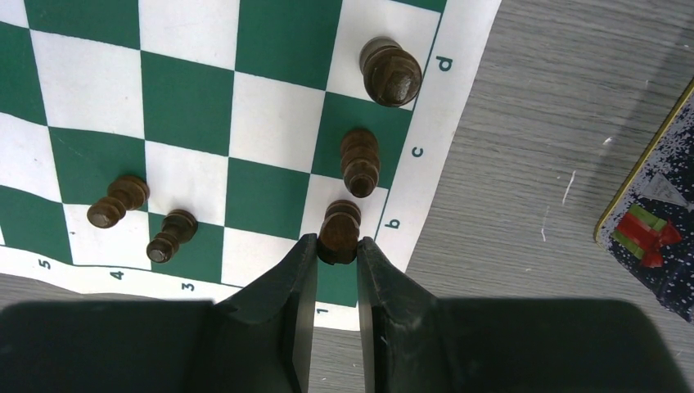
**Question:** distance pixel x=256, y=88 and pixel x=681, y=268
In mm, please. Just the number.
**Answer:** 176

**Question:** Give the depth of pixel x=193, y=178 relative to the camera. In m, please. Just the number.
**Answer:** 0.162

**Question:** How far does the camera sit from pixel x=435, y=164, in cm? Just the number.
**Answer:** 15.8

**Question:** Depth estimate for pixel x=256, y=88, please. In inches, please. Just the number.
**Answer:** 5.7

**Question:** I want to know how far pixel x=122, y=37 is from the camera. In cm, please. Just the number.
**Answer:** 13.4

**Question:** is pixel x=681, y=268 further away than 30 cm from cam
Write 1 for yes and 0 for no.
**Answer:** 0

